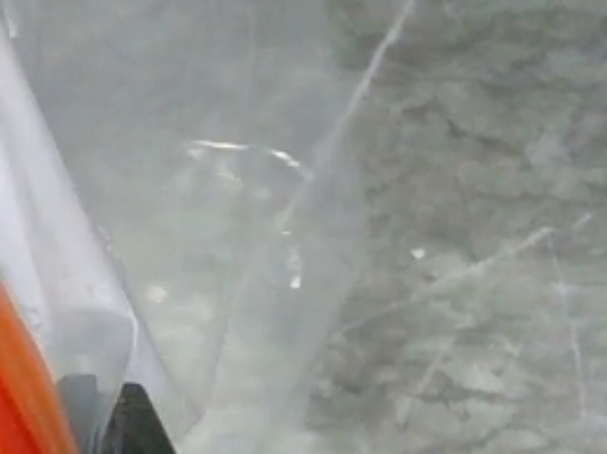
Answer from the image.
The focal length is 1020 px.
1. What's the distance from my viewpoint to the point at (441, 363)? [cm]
37.9 centimetres.
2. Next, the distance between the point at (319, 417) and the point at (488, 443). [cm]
Estimated: 6.0 centimetres.
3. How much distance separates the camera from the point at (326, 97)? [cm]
I'd estimate 39.3 centimetres.
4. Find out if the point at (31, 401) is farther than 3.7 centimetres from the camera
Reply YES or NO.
YES.
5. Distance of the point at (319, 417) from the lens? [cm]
Looks like 37.8 centimetres.
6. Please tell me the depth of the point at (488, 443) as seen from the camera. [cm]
Approximately 37.6 centimetres.
